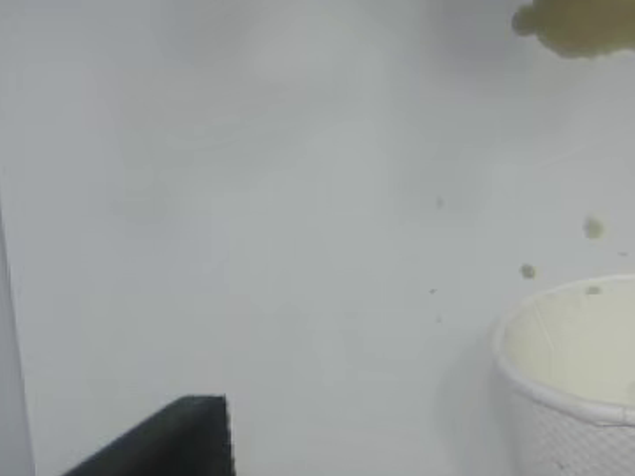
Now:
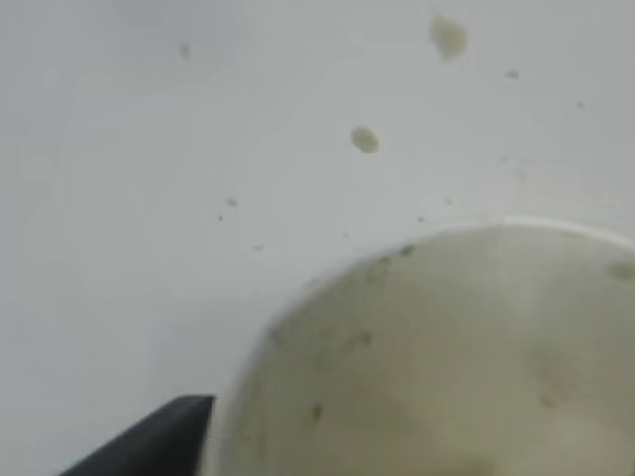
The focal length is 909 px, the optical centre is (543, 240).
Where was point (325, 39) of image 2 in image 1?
[540, 218]
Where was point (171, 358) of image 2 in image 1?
[367, 382]
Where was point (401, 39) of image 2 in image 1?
[582, 227]
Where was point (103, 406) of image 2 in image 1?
[301, 408]
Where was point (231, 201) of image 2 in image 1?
[450, 292]
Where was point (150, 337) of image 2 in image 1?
[358, 366]
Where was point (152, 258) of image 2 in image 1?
[383, 316]
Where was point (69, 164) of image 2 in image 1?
[356, 252]
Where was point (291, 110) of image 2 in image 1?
[507, 249]
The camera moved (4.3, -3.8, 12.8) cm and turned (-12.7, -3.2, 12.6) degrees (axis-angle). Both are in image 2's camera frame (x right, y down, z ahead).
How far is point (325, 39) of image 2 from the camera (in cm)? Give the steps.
Same point in image 1: (540, 218)
Lens distortion: small
Without the rotation = (540, 218) rotated by (12.7, 3.2, -12.6) degrees = (564, 9)
Parallax in x = 564 - 325 = 239 px
Pixels from centre = 564 - 543 = 21 px
Depth = (focal length * move right - pixels from centre * move ahead) / parallax = (909 * 4.3 - 21 * 12.8) / 239 = (3908.7 - 268.8) / 239 = 3639.9 / 239 = 15.2 cm
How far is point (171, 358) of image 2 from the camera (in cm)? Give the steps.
Same point in image 1: (367, 382)
Lens distortion: small
Without the rotation = (367, 382) rotated by (12.7, 3.2, -12.6) degrees = (433, 209)
Parallax in x = 433 - 171 = 262 px
Pixels from centre = 433 - 543 = -110 px
Depth = (focal length * move right - pixels from centre * move ahead) / parallax = (909 * 4.3 - (-110) * 12.8) / 262 = (3908.7 - (-1408)) / 262 = 5316.7 / 262 = 20.3 cm
